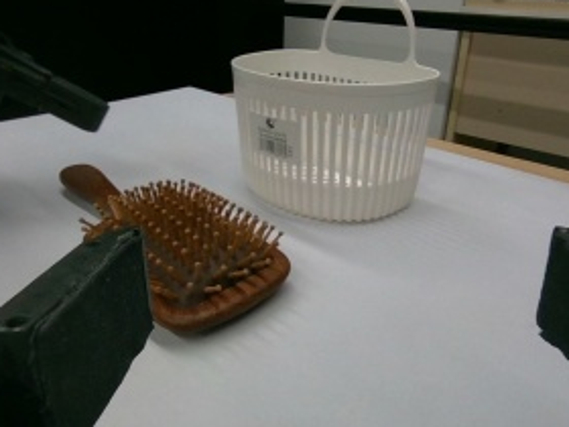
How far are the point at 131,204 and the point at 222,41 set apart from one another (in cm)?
143.3

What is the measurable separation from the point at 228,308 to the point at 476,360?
0.120 m

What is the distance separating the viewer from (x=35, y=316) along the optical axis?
62mm

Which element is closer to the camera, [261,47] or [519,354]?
[519,354]

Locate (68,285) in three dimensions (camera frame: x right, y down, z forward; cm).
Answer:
(-3.4, 1.1, 7.1)

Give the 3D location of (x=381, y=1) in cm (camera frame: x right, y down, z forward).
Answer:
(31.9, -69.8, 143.6)

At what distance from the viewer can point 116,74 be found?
145.4cm

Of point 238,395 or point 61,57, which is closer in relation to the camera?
point 238,395

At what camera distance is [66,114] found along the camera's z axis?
1.052ft

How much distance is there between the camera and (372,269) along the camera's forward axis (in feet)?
0.879

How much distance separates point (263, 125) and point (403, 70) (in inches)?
4.87

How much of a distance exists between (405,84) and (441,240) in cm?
10.7

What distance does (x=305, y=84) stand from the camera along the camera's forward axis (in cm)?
27.2

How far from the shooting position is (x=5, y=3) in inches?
46.65

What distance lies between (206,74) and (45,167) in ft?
4.367

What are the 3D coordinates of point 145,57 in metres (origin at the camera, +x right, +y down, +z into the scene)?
(-0.462, -0.520, 1.497)

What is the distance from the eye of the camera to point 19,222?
1.053ft

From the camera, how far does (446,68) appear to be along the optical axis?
141.2cm

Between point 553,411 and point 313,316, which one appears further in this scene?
point 313,316

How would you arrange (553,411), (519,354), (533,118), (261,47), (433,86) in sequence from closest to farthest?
(553,411) → (519,354) → (433,86) → (533,118) → (261,47)

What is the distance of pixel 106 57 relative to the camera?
1.414m

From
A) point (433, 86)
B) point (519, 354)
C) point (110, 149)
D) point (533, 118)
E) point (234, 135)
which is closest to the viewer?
point (519, 354)

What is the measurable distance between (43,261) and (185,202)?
95 millimetres
